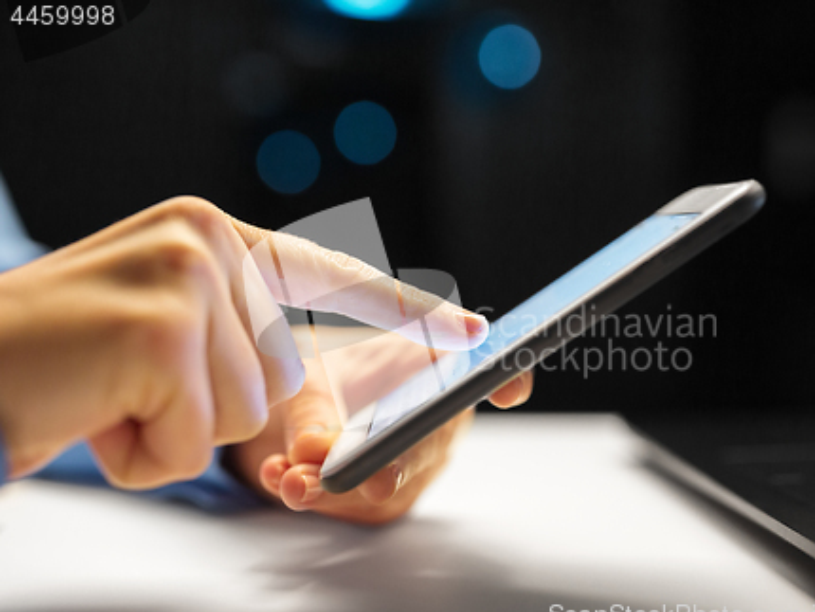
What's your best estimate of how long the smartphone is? Roughly 13.5 cm at its longest.
